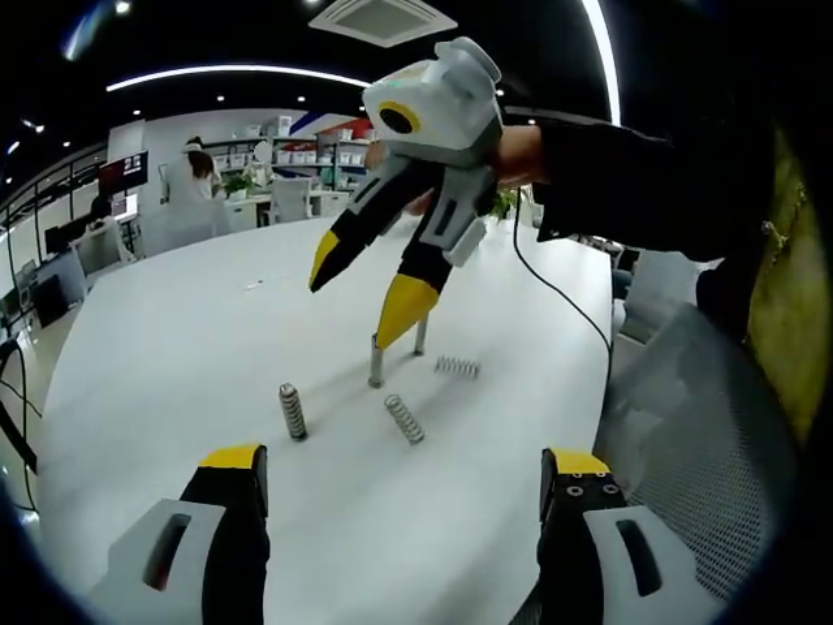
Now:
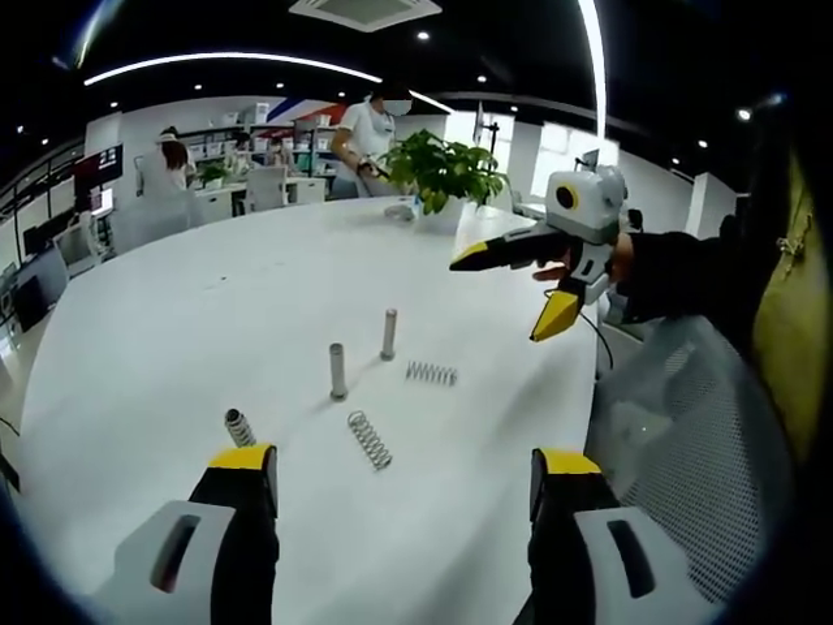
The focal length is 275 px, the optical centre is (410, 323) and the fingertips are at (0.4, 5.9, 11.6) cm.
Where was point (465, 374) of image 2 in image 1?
[488, 368]
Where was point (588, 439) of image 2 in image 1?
[598, 437]
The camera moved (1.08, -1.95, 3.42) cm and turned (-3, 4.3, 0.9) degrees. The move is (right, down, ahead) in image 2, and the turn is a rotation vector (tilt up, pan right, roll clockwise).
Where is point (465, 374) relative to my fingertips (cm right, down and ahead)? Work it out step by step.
In image 1: (488, 368)
Lens distortion: small
Without the rotation = (488, 368) rotated by (3, -4.3, -0.9) degrees = (466, 352)
Parallax in y = 352 - 374 = -22 px
Pixels from centre = 352 - 323 = 29 px
Depth = (focal length * move down - pixels from centre * move ahead) / parallax = (275 * (-1.95) - 29 * 3.42) / (-22) = (-536.25 - 99.18) / (-22) = -635.43 / (-22) = 28.9 cm
Right of the camera ≈ 5.9 cm
Down from the camera ≈ 5.5 cm
From the fingertips = (right, down, depth) - fingertips = (5.9, 5.5, 28.9) - (0.4, 5.9, 11.6) = (5.5, -0.4, 17.3) cm
Would the fingertips close on that exact spot? no
